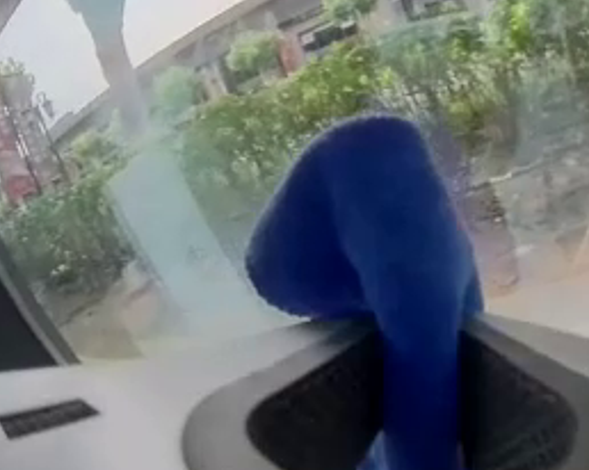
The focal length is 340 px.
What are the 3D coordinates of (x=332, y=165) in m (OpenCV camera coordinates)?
(0.011, -0.020, 0.103)

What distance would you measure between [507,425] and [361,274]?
5.5 cm

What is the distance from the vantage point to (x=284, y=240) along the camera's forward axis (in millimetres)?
121

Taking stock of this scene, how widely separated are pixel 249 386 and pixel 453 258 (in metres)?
0.06

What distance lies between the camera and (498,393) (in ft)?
0.25

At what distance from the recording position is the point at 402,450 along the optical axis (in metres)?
0.10

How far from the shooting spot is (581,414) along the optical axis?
0.162ft

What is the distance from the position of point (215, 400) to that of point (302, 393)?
0.74 inches

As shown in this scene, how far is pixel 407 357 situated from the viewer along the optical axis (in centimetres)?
9.0

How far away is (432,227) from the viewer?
9.1cm

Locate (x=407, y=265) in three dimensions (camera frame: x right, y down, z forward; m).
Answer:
(0.029, 0.009, 0.089)

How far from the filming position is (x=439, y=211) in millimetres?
91

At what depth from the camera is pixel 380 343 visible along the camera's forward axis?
0.09 metres

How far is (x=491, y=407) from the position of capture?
0.08 meters

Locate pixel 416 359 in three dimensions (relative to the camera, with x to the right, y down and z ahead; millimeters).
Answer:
(30, 34, 89)
